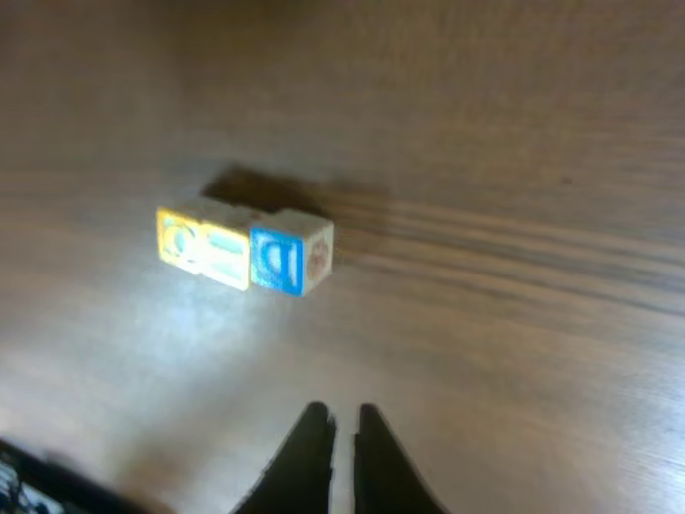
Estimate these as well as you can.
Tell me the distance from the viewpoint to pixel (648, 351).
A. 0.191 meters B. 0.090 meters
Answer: A
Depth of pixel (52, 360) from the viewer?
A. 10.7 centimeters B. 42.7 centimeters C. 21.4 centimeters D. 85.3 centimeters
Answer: B
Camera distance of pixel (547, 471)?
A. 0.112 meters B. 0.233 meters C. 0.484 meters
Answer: B
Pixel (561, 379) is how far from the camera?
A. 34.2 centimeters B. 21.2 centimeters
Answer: B
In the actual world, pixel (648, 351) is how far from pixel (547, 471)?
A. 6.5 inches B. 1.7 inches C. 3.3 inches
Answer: C
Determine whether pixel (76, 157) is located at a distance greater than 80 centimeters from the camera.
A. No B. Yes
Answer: A
